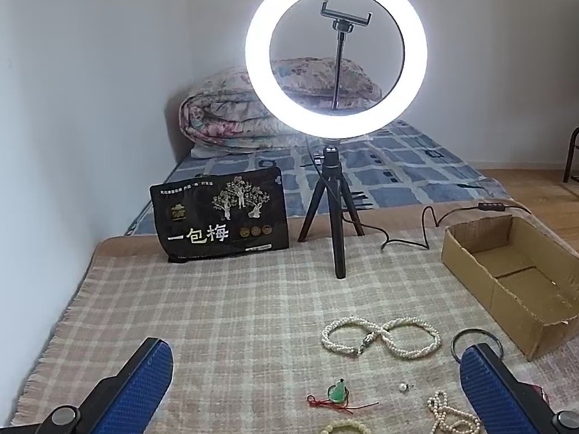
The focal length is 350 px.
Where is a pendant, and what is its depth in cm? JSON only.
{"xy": [339, 393], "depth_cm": 35.9}
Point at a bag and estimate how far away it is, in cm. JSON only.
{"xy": [220, 221], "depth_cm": 59.2}
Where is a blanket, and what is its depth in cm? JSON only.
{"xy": [210, 317], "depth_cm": 48.1}
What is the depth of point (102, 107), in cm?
66.8
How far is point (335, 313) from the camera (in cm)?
48.1
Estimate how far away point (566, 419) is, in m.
0.060
